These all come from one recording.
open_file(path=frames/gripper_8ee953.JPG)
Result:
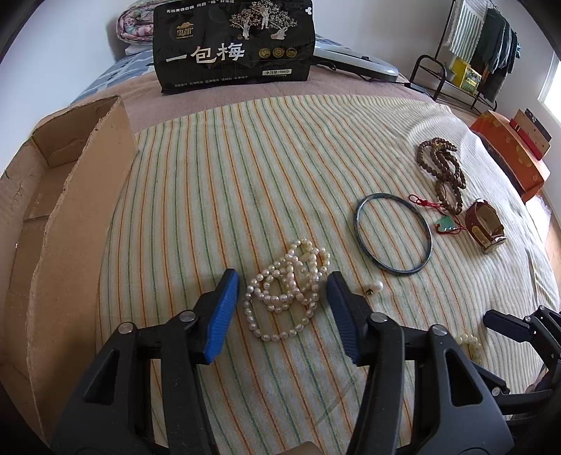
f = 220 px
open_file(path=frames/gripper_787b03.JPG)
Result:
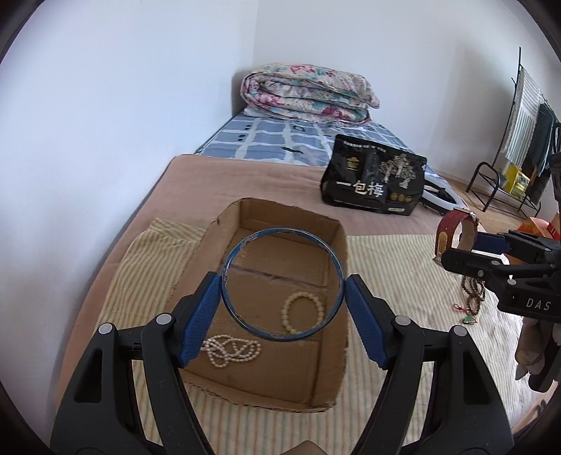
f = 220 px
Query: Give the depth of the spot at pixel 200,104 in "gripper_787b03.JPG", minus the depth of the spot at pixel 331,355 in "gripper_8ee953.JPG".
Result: 526 mm
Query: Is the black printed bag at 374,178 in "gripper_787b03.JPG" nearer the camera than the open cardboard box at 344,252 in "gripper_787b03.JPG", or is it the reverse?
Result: the open cardboard box
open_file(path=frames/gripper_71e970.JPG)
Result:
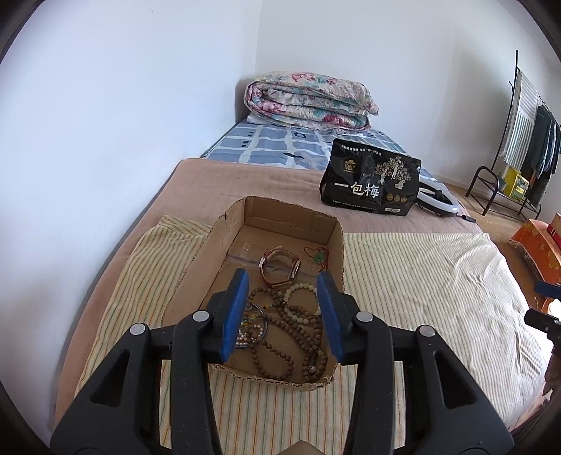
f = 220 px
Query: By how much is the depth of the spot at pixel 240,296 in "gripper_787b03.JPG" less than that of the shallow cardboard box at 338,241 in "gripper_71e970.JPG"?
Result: 48 mm
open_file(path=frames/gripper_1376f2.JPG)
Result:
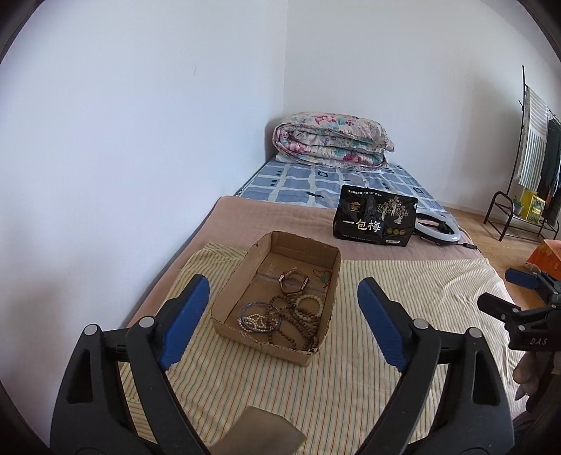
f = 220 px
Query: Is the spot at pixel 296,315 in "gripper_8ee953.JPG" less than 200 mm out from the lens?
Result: yes
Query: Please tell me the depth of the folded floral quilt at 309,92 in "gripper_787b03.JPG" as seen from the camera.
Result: 972 mm
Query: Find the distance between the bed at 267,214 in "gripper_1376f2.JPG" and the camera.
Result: 689 mm
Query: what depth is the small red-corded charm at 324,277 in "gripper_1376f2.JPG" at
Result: 451 mm
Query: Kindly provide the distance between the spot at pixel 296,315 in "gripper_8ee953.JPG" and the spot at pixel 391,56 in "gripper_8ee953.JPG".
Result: 2192 mm
